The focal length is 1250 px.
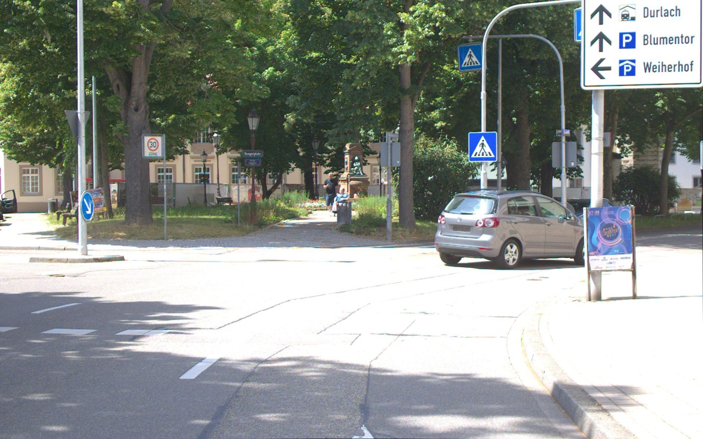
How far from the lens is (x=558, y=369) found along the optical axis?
1041 cm

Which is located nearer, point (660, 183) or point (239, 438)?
point (239, 438)

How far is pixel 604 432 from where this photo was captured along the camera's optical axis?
781 cm

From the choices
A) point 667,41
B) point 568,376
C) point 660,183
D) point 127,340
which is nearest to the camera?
point 568,376

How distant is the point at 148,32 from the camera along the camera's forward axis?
35.3m

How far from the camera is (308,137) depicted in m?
74.0

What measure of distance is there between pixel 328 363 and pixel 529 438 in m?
3.69

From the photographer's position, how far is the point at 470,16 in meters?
36.0

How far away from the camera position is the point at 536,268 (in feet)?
82.9

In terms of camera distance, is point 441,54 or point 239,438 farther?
point 441,54

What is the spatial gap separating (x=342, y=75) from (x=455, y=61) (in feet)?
14.2

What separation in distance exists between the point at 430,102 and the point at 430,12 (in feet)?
18.5

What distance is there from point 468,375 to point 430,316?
5.24 meters

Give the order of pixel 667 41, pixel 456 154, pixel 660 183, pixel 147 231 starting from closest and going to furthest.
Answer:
pixel 667 41 → pixel 147 231 → pixel 456 154 → pixel 660 183

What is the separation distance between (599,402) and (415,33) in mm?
27962

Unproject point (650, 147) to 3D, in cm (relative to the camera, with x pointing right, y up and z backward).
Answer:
(1873, 416, -7806)

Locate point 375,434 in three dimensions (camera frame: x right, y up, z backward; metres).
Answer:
(0.17, -1.42, -8.19)

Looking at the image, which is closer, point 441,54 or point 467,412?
point 467,412

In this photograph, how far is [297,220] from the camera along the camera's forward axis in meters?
46.0

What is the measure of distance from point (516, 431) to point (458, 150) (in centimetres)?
3974

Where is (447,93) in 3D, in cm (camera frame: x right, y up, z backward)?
(327, 400, -4163)

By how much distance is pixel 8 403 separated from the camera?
9.18m

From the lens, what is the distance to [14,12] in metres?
35.7
